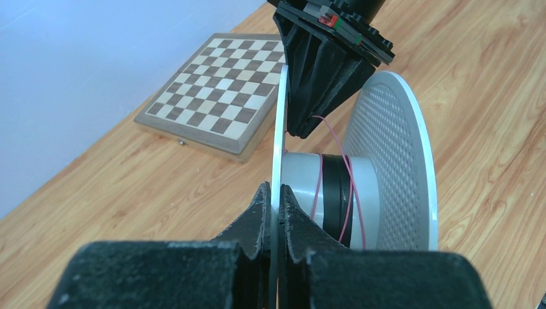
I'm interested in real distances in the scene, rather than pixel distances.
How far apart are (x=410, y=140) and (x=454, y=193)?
8.60 inches

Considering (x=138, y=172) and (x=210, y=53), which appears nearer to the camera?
(x=138, y=172)

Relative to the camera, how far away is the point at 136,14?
549mm

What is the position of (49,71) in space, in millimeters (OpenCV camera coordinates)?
(-412, -155, 496)

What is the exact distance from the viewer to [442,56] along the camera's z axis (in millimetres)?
422

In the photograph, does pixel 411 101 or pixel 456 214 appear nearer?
pixel 411 101

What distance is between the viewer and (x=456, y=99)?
0.37 metres

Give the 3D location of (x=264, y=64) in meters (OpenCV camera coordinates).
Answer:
(-0.026, -0.171, 0.516)

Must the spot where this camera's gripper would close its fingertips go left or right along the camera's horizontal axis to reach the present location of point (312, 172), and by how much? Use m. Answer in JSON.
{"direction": "right", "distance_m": 0.023}

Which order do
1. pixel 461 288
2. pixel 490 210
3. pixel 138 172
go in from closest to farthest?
pixel 461 288 → pixel 490 210 → pixel 138 172

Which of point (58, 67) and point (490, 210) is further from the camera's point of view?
point (58, 67)

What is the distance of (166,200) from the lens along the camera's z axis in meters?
0.43

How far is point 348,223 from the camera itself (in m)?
0.17

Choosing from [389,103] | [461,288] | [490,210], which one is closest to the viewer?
[461,288]

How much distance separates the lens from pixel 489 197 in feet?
0.94

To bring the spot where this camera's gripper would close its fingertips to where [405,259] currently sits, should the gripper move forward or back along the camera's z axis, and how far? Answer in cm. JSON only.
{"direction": "back", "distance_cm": 11.7}

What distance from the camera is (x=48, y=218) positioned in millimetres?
496

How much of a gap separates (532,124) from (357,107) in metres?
0.26

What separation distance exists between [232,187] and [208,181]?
0.05 metres

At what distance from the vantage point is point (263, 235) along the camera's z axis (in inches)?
3.20

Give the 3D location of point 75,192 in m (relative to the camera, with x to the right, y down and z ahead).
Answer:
(-0.378, 0.067, 0.515)

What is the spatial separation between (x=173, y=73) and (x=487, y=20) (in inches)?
24.23

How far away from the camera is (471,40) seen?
1.385ft

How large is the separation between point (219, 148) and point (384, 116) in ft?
1.00

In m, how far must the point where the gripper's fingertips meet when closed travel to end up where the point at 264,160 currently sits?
0.27

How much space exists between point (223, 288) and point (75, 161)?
686 millimetres

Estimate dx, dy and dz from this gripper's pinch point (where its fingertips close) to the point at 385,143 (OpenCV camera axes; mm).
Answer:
(64, -25, 11)
